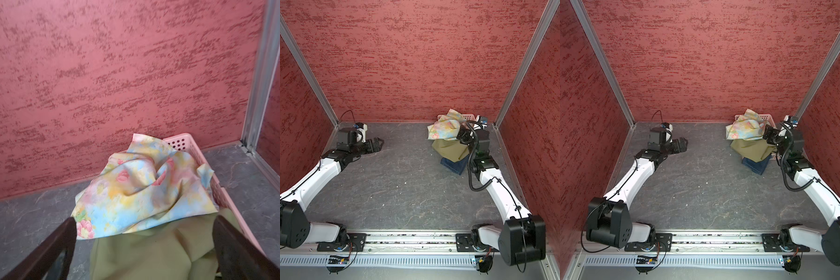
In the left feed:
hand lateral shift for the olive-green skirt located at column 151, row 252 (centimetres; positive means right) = 1.6
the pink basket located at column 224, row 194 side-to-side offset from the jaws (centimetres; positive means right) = 16.6
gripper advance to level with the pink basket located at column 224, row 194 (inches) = 6.6
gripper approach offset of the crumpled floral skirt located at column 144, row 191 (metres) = 0.154
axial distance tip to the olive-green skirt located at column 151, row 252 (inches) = 3.0
